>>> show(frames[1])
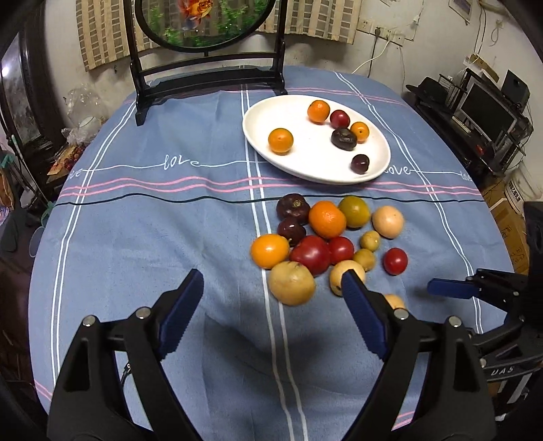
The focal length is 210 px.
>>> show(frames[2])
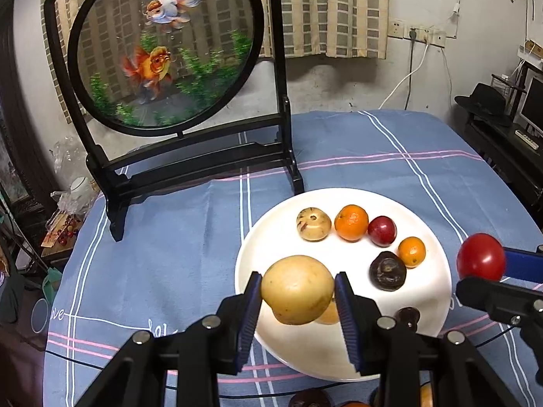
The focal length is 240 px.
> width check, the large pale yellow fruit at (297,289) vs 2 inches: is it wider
No
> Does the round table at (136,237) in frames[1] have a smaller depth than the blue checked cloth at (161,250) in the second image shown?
Yes
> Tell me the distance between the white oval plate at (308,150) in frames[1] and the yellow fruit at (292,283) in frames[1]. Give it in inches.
8.9 inches
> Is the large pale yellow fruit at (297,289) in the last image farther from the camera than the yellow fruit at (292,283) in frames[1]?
No
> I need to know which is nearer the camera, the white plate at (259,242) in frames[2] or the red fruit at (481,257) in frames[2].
The red fruit
